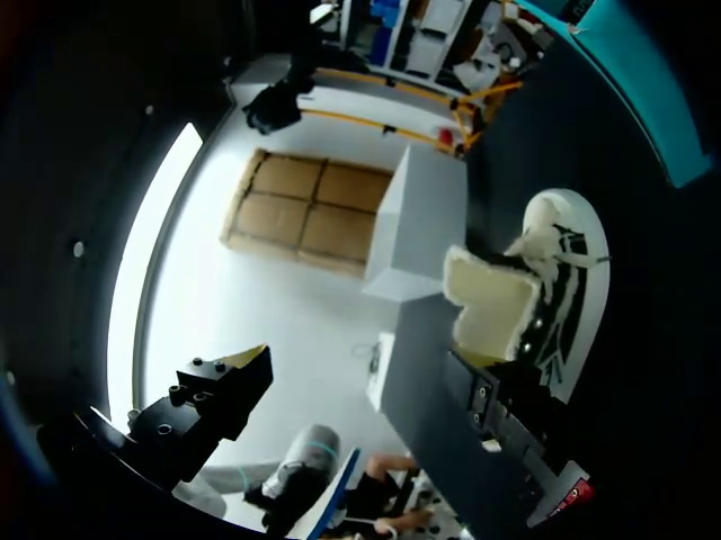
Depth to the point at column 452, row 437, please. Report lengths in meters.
about 0.28 m
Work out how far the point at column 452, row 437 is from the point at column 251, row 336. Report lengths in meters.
about 1.52 m
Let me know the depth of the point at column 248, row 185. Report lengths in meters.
about 1.57 m
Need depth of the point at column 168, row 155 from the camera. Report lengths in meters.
about 1.17 m
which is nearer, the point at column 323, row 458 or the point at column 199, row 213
the point at column 323, row 458
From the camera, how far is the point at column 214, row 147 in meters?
about 1.79 m
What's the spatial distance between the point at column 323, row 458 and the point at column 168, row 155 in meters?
about 1.95 m
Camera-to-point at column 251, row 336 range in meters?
about 1.49 m
